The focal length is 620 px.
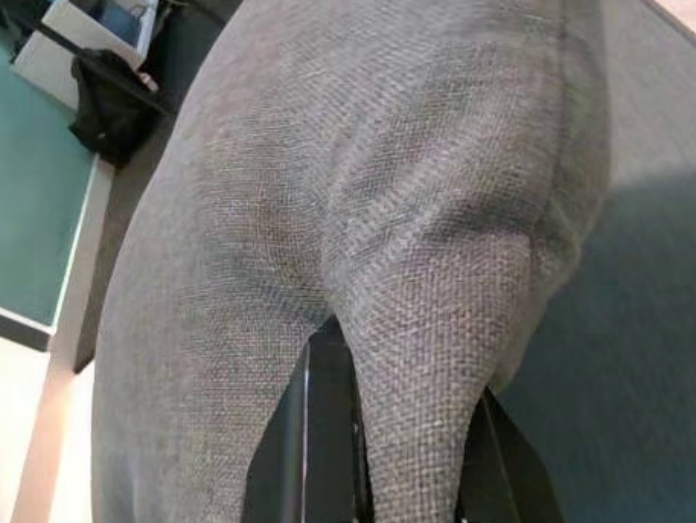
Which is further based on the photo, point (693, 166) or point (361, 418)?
point (693, 166)

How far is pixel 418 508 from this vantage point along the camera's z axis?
6.7cm

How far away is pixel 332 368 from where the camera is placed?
0.267 feet

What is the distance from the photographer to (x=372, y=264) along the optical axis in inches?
3.47

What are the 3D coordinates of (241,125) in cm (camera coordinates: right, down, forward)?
(-2.5, -3.2, 14.3)

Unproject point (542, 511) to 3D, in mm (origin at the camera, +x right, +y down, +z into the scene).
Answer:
(21, 26, 66)

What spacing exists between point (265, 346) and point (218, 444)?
0.021 meters

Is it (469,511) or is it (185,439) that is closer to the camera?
(469,511)

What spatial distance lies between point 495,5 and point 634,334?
0.208 metres

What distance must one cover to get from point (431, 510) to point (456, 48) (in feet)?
0.259

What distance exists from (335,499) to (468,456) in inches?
0.63

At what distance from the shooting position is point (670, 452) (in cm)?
24.8

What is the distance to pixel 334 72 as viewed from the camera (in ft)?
0.417

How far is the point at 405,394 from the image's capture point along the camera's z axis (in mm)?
73

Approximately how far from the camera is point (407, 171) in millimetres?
96

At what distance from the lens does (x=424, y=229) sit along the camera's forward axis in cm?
8.5

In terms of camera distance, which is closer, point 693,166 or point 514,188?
point 514,188

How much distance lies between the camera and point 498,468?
0.068 meters

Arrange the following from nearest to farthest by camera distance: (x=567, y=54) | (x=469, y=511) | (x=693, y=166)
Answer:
(x=469, y=511) → (x=567, y=54) → (x=693, y=166)

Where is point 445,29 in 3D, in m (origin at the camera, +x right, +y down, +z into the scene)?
(0.018, -0.043, 0.114)

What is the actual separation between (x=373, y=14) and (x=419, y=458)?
9.6cm

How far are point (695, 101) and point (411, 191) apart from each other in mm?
290

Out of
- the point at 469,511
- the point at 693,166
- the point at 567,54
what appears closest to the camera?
the point at 469,511
